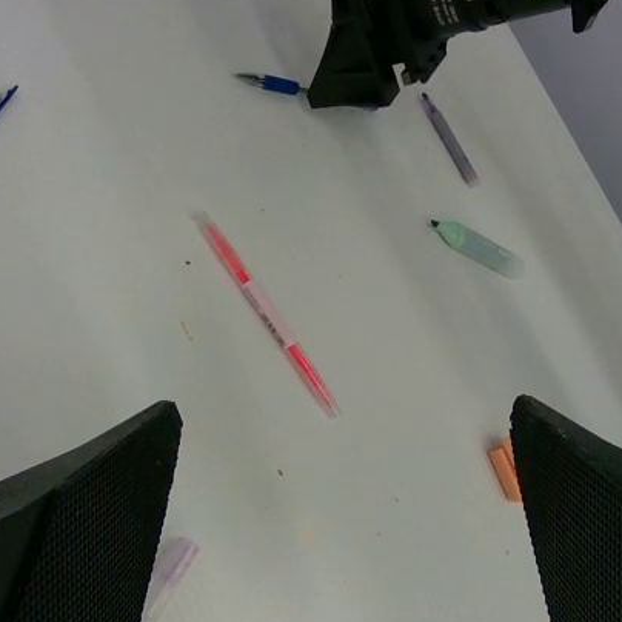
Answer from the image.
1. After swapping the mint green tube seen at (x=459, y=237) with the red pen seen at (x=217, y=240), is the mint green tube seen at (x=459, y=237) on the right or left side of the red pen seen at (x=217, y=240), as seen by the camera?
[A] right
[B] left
B
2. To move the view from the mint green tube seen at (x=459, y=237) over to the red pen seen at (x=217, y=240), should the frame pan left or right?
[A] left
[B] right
A
